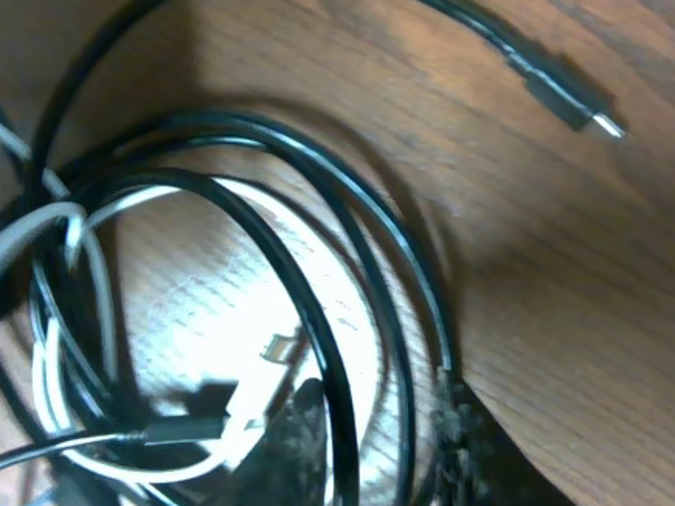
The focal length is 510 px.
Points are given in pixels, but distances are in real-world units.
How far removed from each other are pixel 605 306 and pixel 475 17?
3.15 inches

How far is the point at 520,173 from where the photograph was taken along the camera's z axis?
125 millimetres

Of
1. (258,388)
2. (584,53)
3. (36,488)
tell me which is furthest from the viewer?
(36,488)

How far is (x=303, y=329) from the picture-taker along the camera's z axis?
0.142 metres

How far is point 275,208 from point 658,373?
0.109m

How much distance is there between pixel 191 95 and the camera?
0.148 m

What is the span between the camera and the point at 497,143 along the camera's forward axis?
0.414 feet

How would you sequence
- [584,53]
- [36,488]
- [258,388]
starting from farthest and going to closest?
[36,488] → [258,388] → [584,53]

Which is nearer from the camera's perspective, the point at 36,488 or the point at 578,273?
the point at 578,273

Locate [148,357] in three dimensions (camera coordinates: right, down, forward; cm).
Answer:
(-5.8, 3.2, 15.9)

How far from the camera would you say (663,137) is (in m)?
0.116

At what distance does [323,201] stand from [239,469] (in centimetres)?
8.7

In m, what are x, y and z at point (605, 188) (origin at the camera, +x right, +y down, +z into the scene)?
(0.067, -0.016, 0.120)

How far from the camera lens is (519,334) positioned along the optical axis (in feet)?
0.423

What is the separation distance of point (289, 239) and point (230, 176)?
25 millimetres

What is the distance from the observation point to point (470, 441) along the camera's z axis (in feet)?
0.221

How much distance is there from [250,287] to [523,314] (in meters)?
0.076

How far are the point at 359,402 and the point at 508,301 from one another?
0.163 ft

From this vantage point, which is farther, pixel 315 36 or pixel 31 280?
pixel 31 280

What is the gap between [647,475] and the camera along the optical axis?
0.405 ft

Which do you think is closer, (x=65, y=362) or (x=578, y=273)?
(x=578, y=273)

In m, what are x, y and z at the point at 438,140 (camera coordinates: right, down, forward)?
(0.027, -0.029, 0.130)

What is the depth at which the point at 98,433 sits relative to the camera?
0.152 meters
